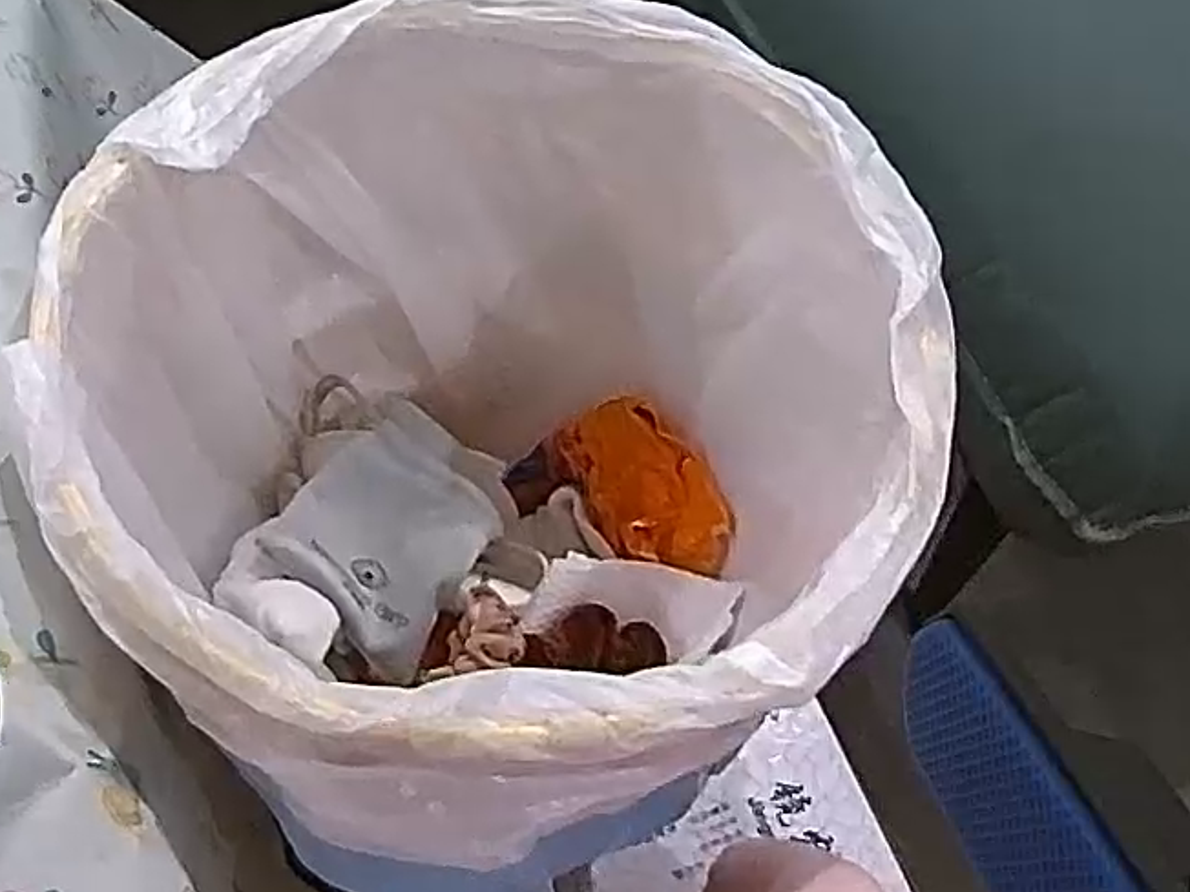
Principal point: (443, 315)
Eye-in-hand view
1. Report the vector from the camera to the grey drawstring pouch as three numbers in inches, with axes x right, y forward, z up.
(-1.0, 16.5, -3.3)
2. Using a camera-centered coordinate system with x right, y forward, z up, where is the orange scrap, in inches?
(3.0, 17.7, -2.7)
